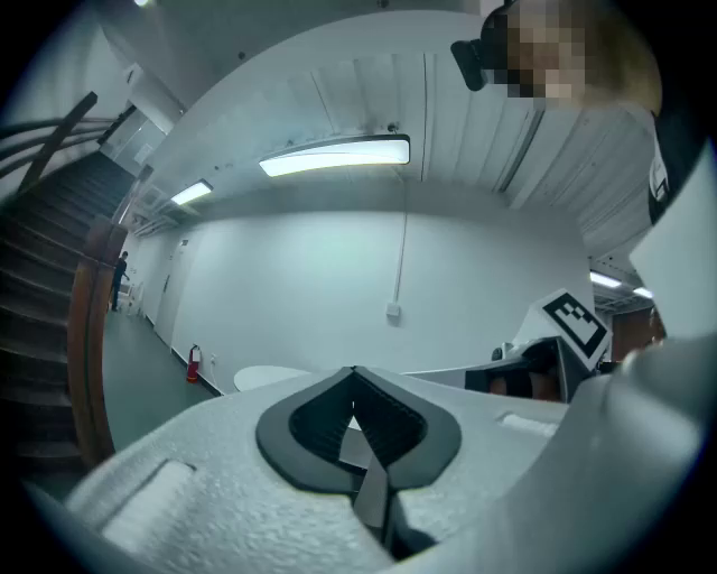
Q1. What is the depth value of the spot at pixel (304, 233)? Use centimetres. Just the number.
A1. 161.2

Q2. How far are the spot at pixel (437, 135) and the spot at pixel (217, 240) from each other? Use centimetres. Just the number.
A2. 296.2

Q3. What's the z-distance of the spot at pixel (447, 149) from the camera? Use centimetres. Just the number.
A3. 112.7

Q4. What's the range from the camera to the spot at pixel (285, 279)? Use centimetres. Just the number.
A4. 151.4

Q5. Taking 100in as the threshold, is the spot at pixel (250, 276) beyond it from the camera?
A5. no

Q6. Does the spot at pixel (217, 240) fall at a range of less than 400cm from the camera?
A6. yes

